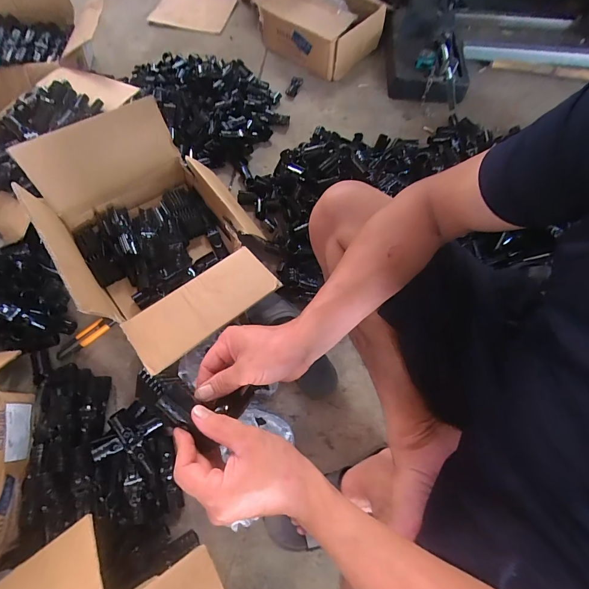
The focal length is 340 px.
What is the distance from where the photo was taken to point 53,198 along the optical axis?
28.39 inches

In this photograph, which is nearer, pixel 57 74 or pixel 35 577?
pixel 35 577

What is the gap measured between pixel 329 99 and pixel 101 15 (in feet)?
3.078

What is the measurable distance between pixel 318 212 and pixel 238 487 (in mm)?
382

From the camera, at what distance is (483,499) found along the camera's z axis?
41.9 centimetres

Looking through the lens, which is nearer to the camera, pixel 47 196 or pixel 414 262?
pixel 414 262

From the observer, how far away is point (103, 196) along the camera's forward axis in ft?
2.549

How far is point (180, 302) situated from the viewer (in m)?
0.675

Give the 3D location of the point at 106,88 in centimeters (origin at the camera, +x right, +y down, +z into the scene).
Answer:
(-58.7, -64.4, 100.7)

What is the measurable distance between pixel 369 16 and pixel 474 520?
1515 mm

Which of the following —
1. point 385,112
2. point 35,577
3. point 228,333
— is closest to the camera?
point 228,333

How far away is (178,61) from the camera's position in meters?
1.154

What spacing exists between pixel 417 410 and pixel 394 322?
6.05 inches

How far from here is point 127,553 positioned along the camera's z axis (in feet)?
1.937

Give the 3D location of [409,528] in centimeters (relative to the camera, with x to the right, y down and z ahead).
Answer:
(13.8, 28.1, 42.0)

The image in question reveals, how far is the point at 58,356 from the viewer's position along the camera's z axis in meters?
0.747

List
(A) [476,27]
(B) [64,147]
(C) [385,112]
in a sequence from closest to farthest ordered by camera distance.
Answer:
(B) [64,147] < (C) [385,112] < (A) [476,27]

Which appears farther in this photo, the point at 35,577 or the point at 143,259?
the point at 143,259

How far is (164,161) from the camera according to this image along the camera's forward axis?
2.585ft

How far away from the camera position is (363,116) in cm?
114.8

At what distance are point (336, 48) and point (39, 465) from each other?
4.637ft

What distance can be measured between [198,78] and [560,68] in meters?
1.392

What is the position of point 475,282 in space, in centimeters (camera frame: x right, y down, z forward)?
(30.2, -2.1, 57.1)
